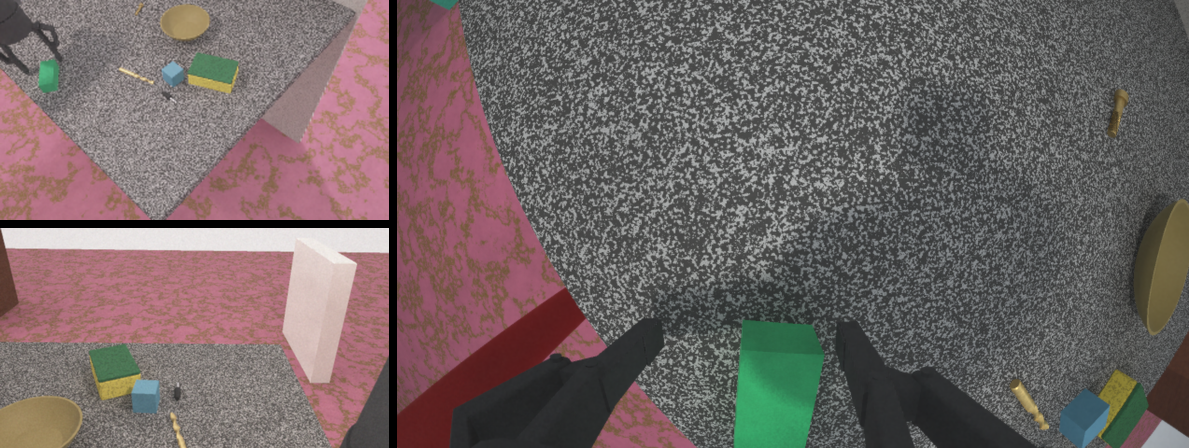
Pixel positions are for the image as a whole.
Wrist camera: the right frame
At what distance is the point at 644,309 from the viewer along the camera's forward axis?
0.142 metres

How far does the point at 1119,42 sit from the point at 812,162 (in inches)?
11.45

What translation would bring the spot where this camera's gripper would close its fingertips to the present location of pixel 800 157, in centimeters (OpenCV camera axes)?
(2.3, -7.6, 0.4)

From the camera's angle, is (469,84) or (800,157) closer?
(800,157)

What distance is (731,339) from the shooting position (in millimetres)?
149

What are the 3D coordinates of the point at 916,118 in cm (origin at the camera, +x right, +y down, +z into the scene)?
(5.7, -4.9, 14.4)

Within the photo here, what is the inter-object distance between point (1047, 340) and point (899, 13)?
22.7cm

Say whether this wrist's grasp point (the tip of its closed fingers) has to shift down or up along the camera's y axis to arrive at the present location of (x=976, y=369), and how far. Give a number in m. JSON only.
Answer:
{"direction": "down", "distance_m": 0.041}

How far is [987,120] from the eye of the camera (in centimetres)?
14.9

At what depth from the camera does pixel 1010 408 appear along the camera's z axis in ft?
0.605

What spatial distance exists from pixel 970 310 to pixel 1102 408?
20.1 cm

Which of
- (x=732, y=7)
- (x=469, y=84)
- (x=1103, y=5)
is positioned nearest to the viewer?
(x=732, y=7)

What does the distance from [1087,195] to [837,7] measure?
199mm

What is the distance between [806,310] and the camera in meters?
0.151

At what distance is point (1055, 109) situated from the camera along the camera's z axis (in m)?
0.153

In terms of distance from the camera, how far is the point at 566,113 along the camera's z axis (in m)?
0.124

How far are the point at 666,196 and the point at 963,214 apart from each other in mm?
140

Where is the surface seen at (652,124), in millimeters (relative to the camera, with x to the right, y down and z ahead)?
(-60, -43, 130)

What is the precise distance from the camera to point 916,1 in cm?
13.5

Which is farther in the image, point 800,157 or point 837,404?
point 837,404

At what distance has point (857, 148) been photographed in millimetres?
143

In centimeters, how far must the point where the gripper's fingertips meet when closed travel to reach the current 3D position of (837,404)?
7.1

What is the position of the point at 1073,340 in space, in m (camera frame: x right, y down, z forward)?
(0.215, 0.090, 0.185)

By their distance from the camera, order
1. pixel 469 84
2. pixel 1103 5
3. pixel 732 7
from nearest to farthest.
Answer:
pixel 732 7 → pixel 1103 5 → pixel 469 84

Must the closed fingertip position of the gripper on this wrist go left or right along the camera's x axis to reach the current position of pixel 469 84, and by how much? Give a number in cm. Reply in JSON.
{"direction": "left", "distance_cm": 105.6}

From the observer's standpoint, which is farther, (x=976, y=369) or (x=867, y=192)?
(x=976, y=369)

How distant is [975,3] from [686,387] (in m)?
0.254
